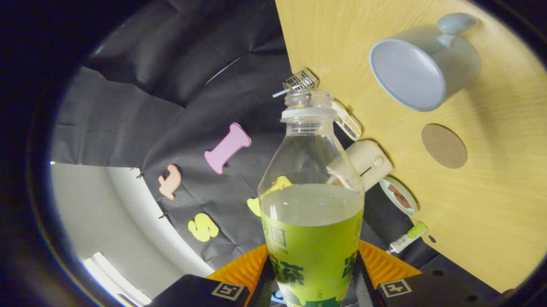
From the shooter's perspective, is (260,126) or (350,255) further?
(260,126)

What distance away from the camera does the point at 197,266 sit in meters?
1.143

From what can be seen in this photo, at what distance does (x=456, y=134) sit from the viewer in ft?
0.549

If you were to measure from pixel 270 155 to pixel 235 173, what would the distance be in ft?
0.686

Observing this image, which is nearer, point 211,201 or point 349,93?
point 349,93

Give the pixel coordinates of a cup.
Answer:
(419, 69)

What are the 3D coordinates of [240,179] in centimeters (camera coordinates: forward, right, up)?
(85.7, -16.7, -14.5)

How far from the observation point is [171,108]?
3.100 feet

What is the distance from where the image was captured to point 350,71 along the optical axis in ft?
1.213

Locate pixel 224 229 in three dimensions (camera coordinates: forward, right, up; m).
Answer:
(0.877, -0.295, -0.468)

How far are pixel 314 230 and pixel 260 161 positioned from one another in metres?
0.759

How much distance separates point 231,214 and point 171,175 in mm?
457

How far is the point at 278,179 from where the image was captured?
85 mm

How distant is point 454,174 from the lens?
0.716 ft

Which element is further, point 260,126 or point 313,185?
point 260,126

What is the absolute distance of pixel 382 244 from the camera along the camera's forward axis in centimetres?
65.0

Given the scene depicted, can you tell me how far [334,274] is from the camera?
74 mm

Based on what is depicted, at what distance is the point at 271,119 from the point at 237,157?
10.47 inches
